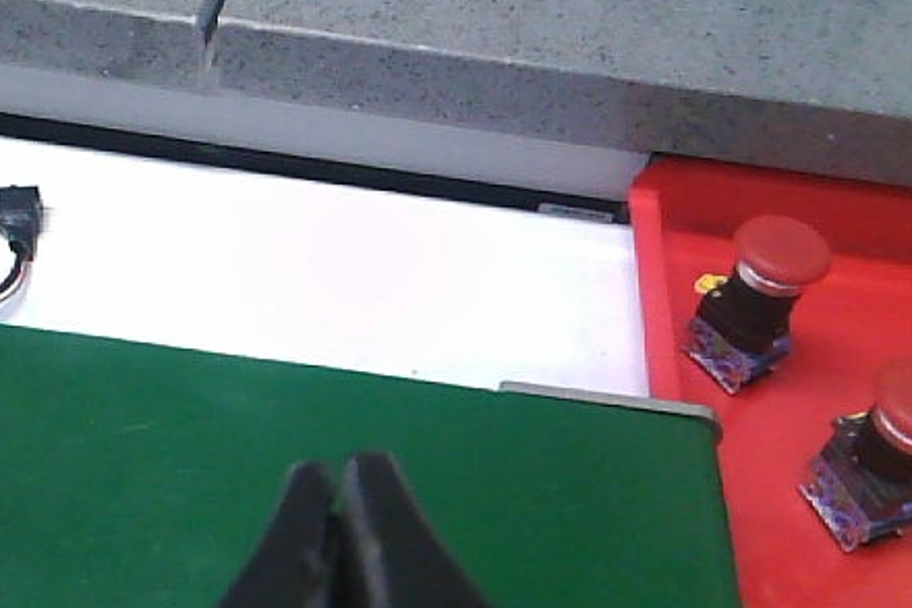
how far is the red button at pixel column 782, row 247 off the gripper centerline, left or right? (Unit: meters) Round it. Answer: Around 0.17 meters right.
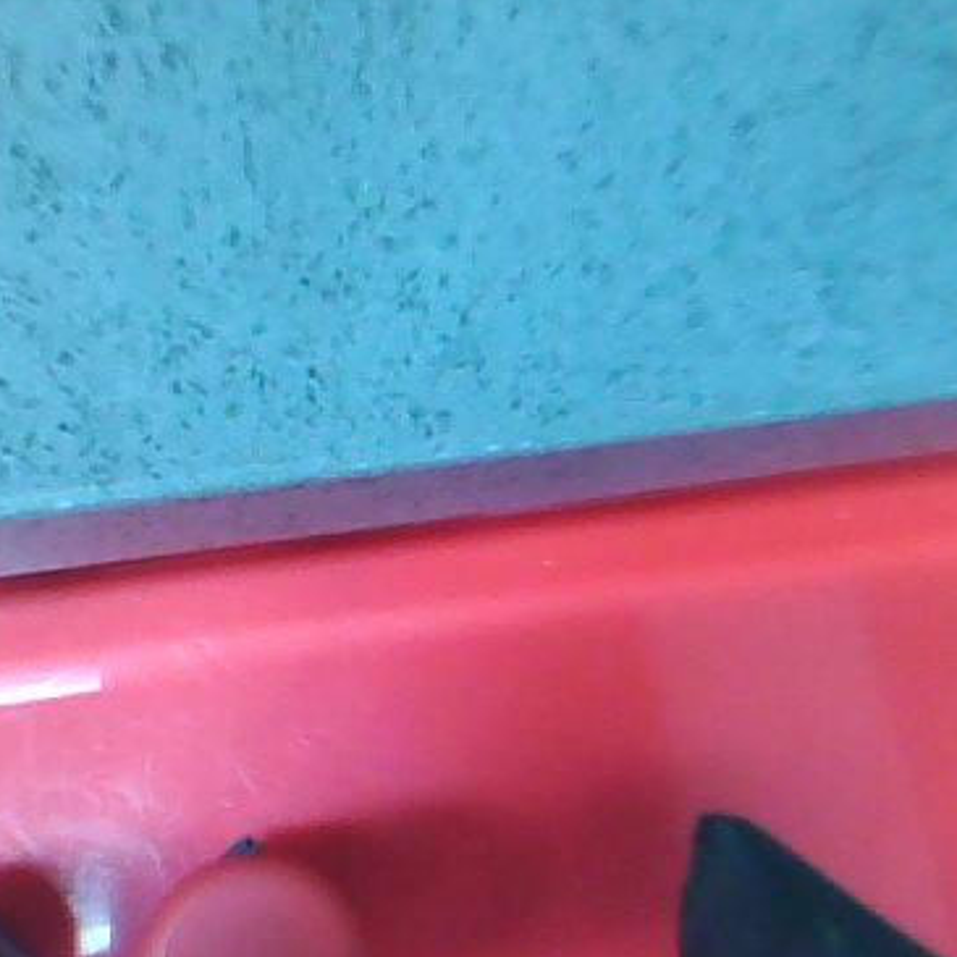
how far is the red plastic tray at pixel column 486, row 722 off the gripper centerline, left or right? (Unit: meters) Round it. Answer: Around 0.04 meters right.
